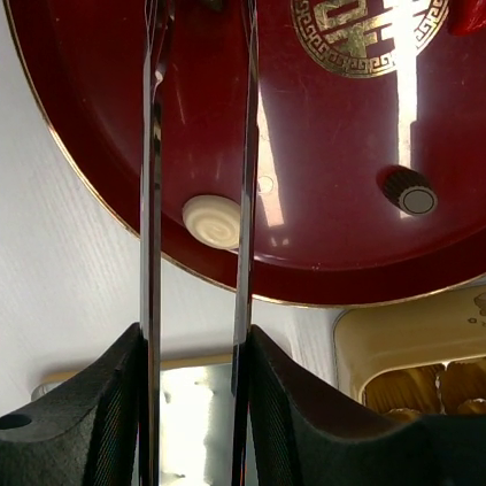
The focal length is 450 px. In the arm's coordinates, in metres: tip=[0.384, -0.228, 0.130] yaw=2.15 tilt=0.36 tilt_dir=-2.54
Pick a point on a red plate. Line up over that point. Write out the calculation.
Red plate: pixel (472, 114)
Going straight down, the gripper lands at: (197, 220)
Error right in the picture ≈ 0.134 m
Error up in the picture ≈ 0.053 m
Picture right, in the arm's axes = (cos(yaw), sin(yaw)) = (cos(2.15), sin(2.15)) = (-0.547, 0.837)
Picture up, in the arm's axes = (-sin(yaw), cos(yaw)) = (-0.837, -0.547)
Move = error right × picture right + error up × picture up = 0.134 × (-0.547, 0.837) + 0.053 × (-0.837, -0.547) = (-0.118, 0.083) m
Goal = tip + move = (0.384, -0.228) + (-0.118, 0.083) = (0.266, -0.145) m
Length of the move = √((-0.118)² + 0.083²) = 0.144 m
Lined up to begin with (within 0.02 m)? 0.144 ≥ 0.02, so no
